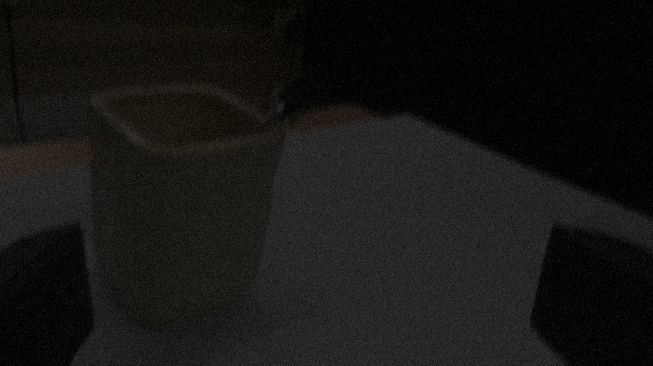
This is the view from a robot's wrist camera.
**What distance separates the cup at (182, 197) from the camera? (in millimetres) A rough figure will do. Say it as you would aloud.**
One hundred ninety-eight millimetres

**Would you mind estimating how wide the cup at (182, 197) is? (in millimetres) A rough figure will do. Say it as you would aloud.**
Ninety-seven millimetres

